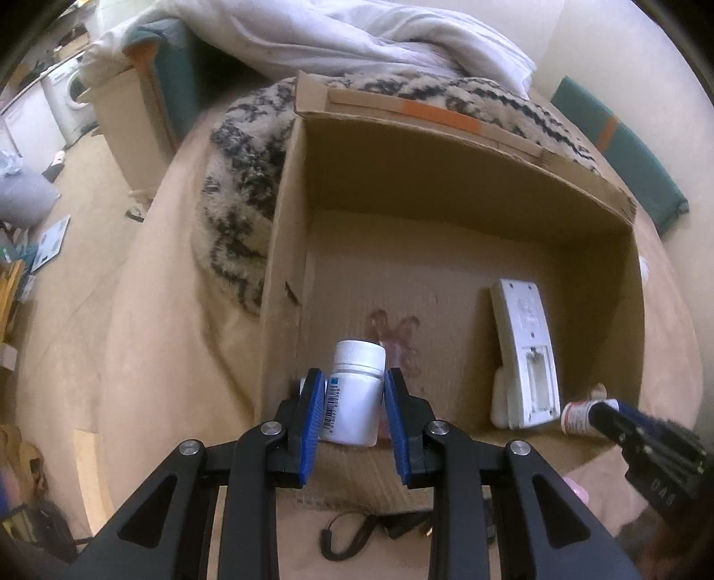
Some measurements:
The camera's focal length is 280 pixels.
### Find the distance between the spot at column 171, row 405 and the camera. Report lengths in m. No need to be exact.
0.17

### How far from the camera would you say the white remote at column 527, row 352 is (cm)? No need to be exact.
18

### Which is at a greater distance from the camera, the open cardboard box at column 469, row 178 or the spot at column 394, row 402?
open cardboard box at column 469, row 178

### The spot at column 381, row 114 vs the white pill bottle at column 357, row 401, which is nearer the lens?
white pill bottle at column 357, row 401

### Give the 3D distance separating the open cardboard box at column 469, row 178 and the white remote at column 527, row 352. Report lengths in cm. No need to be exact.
14

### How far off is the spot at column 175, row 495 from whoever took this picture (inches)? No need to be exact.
2

